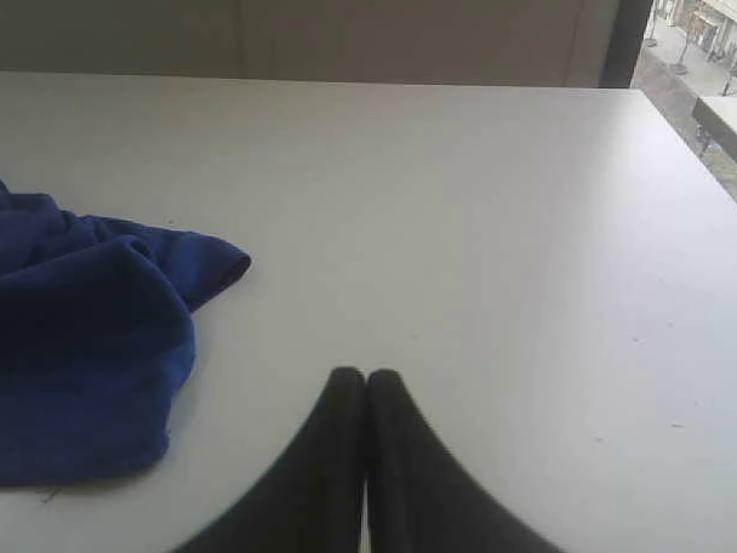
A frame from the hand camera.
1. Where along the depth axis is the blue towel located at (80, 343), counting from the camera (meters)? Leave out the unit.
0.33
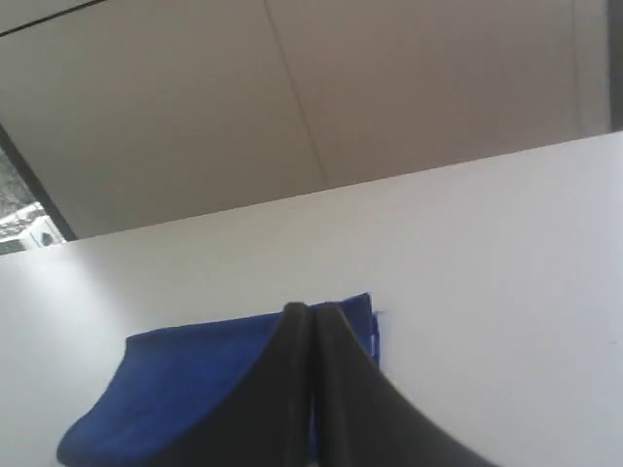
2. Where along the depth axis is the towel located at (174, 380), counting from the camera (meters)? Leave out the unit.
0.49
